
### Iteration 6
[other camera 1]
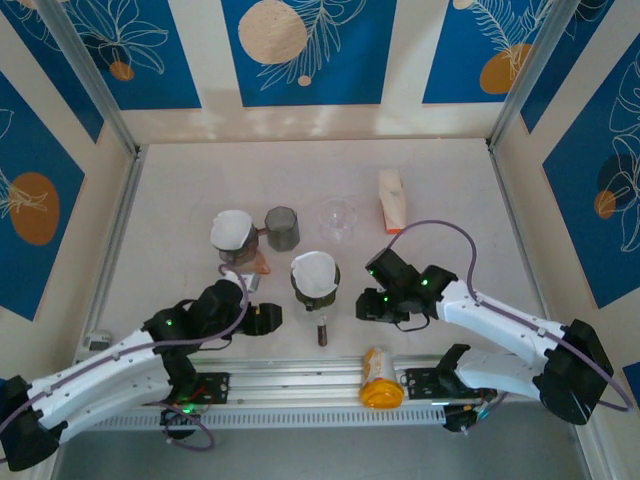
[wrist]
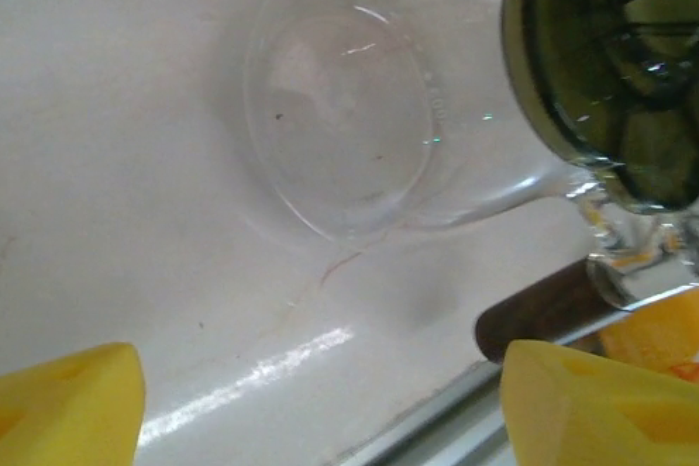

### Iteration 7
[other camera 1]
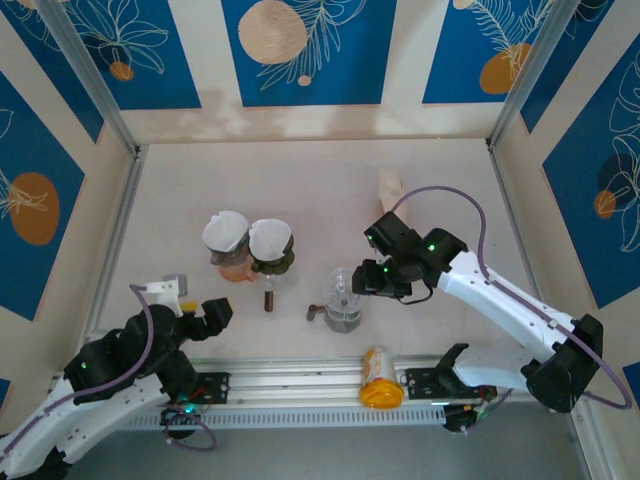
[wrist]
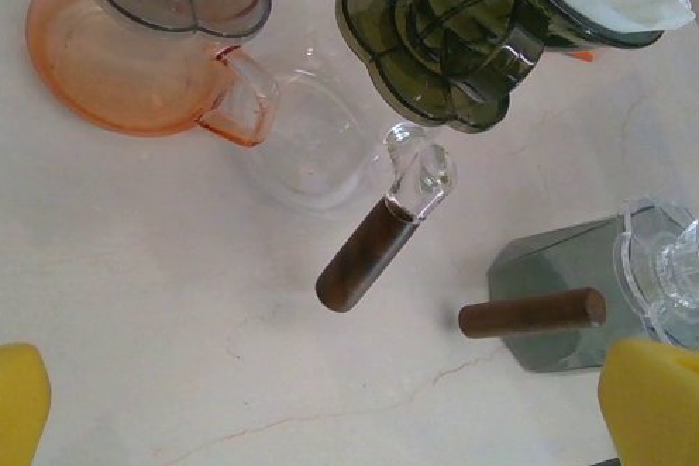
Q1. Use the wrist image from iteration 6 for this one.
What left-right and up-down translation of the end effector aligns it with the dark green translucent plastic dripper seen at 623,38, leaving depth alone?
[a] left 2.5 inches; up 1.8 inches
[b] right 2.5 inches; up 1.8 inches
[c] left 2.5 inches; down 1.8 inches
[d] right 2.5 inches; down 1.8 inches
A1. [b] right 2.5 inches; up 1.8 inches

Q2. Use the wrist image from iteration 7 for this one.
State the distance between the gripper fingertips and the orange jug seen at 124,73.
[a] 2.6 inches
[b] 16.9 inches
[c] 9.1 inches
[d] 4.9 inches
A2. [c] 9.1 inches

